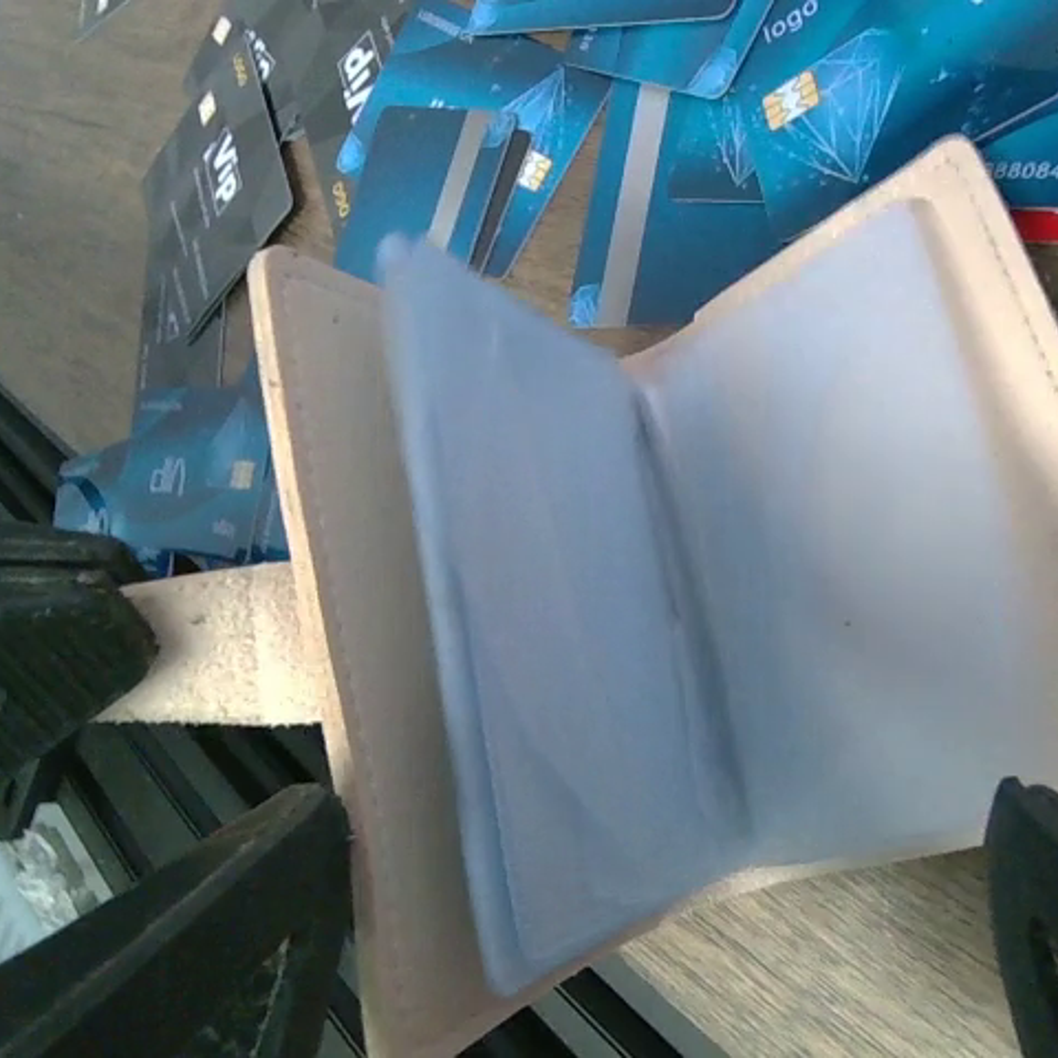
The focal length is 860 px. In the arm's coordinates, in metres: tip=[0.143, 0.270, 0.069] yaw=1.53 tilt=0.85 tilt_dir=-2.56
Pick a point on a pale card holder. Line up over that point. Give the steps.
Pale card holder: pixel (715, 616)
Where the gripper would land: (833, 805)
Offset right in the picture ≈ -0.019 m
Offset up in the picture ≈ 0.030 m
Picture right, in the arm's axes = (cos(yaw), sin(yaw)) = (cos(1.53), sin(1.53)) = (0.041, 0.999)
Picture up, in the arm's axes = (-sin(yaw), cos(yaw)) = (-0.999, 0.041)
Move = offset right × picture right + offset up × picture up = -0.019 × (0.041, 0.999) + 0.030 × (-0.999, 0.041) = (-0.031, -0.018) m
Goal = tip + move = (0.143, 0.270) + (-0.031, -0.018) = (0.112, 0.252) m
Distance to move = √((-0.031)² + (-0.018)²) = 0.036 m
Already lined up (within 0.02 m)? 0.036 ≥ 0.02, so no
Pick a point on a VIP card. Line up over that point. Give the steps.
VIP card: pixel (214, 186)
Where the gripper would land: (833, 805)
Offset right in the picture ≈ -0.211 m
Offset up in the picture ≈ 0.188 m
Picture right, in the arm's axes = (cos(yaw), sin(yaw)) = (cos(1.53), sin(1.53)) = (0.041, 0.999)
Picture up, in the arm's axes = (-sin(yaw), cos(yaw)) = (-0.999, 0.041)
Move = offset right × picture right + offset up × picture up = -0.211 × (0.041, 0.999) + 0.188 × (-0.999, 0.041) = (-0.196, -0.203) m
Goal = tip + move = (0.143, 0.270) + (-0.196, -0.203) = (-0.053, 0.067) m
Distance to move = √((-0.196)² + (-0.203)²) = 0.282 m
Already lined up (within 0.02 m)? 0.282 ≥ 0.02, so no
